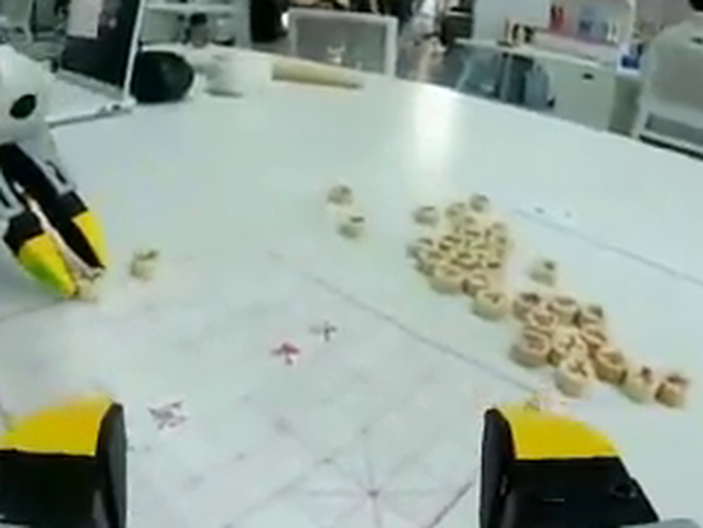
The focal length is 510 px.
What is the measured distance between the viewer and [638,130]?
90.81 inches

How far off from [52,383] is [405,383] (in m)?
0.211

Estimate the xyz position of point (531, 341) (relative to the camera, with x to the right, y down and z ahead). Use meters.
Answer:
(0.123, 0.057, 0.335)

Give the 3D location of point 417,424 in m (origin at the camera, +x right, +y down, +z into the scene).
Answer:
(0.038, 0.091, 0.278)

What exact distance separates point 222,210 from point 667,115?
2494mm

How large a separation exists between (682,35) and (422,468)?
8.726ft

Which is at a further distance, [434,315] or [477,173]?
[477,173]

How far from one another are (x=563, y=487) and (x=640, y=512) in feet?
0.051

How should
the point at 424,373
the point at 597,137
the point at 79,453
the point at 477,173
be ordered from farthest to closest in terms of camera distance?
the point at 597,137 → the point at 477,173 → the point at 424,373 → the point at 79,453

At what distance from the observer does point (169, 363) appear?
0.296 meters

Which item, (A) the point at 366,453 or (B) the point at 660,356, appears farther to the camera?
(B) the point at 660,356

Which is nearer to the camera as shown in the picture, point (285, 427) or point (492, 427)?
point (492, 427)

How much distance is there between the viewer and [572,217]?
1.830 feet

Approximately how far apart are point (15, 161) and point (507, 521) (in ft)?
1.286

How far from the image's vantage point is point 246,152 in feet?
2.154

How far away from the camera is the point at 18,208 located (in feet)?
1.015

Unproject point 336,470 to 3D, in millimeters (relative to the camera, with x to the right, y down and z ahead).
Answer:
(-5, 106, 246)

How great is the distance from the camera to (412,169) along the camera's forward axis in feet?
2.166

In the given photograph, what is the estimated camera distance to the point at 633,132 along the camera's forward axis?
92.13 inches

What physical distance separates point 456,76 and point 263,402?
428.3 centimetres

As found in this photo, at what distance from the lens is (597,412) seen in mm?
288

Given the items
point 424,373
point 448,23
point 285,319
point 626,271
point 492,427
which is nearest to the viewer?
point 492,427

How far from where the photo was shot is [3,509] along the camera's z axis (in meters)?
0.064
